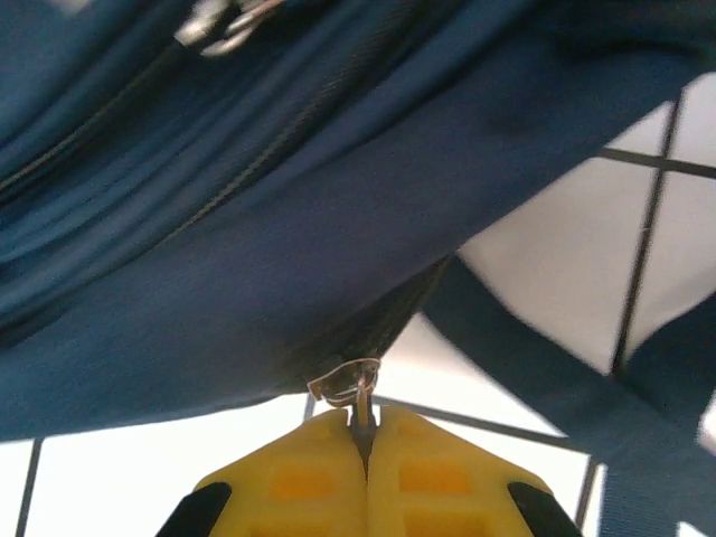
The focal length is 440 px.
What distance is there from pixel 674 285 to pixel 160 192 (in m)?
0.166

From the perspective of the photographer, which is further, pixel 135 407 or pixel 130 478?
pixel 130 478

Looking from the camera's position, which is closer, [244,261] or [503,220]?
[244,261]

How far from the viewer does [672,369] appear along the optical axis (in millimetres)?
144

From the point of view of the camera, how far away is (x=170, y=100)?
0.415ft

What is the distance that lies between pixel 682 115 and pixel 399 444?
0.488 ft

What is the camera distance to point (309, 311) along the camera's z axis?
11.9cm

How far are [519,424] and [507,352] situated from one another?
2.5 centimetres

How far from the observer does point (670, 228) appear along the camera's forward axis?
0.483 ft

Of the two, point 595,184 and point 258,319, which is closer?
point 258,319

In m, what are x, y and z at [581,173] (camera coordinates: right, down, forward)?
(0.076, -0.034, 0.149)

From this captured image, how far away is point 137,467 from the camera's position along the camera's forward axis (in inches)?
6.38

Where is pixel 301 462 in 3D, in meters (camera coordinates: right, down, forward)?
(-0.009, 0.030, 0.070)

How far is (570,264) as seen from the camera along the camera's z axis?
0.150 meters

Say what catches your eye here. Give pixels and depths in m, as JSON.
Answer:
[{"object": "loose strap", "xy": [526, 369], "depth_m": 0.150}]

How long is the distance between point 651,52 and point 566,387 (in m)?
0.105

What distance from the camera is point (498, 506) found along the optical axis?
5.7cm

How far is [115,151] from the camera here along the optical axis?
12.8 cm
